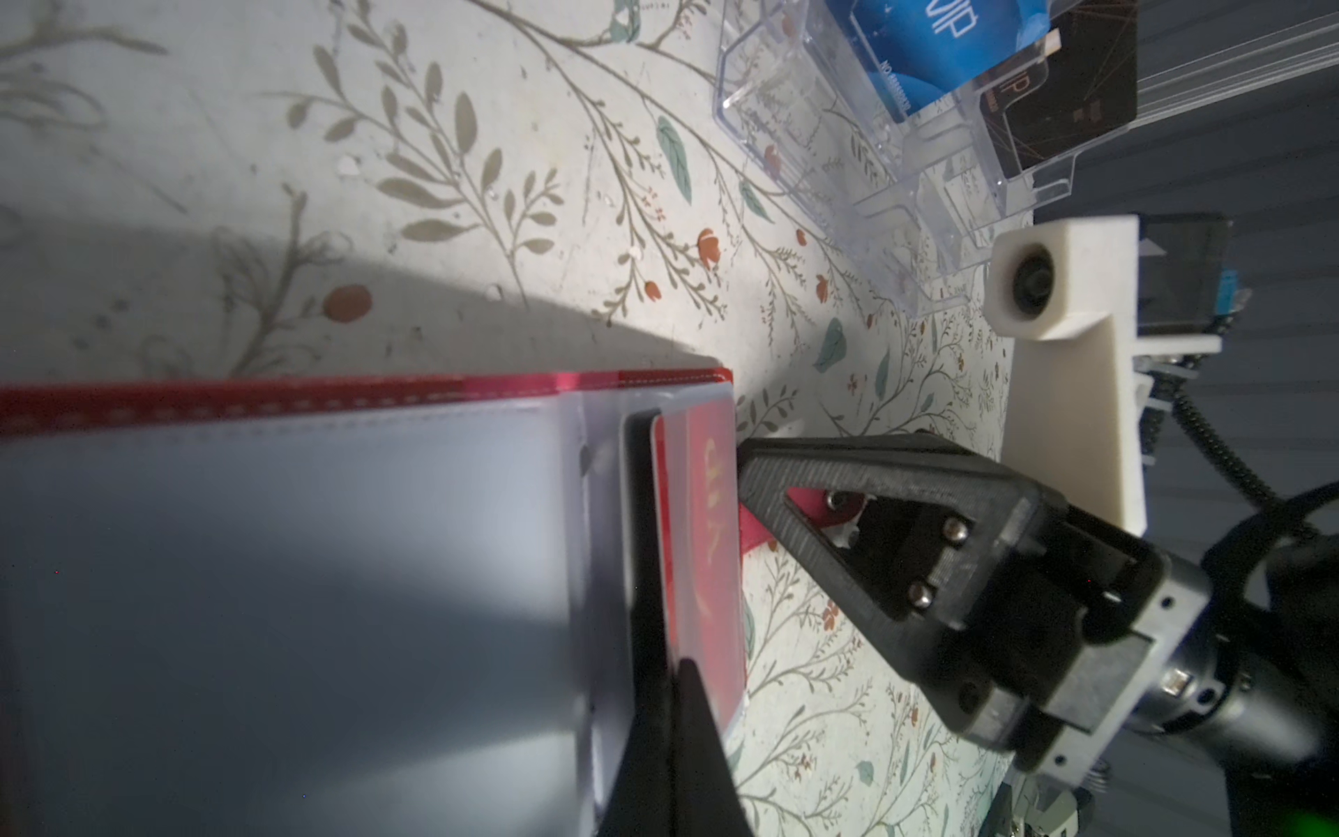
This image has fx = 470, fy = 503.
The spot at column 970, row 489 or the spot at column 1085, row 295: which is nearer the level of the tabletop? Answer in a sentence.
The spot at column 970, row 489 is lower.

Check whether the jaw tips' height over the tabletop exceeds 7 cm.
No.

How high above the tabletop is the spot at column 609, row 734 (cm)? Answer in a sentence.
Its height is 2.8 cm.

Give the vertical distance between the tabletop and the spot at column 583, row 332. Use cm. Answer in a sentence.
It's 0.0 cm up.

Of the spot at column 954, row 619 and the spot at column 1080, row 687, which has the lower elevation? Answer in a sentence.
The spot at column 954, row 619 is lower.

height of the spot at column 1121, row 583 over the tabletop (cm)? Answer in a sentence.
Its height is 9.7 cm.

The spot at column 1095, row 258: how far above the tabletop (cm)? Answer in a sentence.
Its height is 9.2 cm.

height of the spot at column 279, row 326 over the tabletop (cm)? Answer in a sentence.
Its height is 0.0 cm.

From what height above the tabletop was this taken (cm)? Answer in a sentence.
The camera is at 10.0 cm.

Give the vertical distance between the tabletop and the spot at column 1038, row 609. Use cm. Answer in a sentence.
Its height is 8.1 cm.

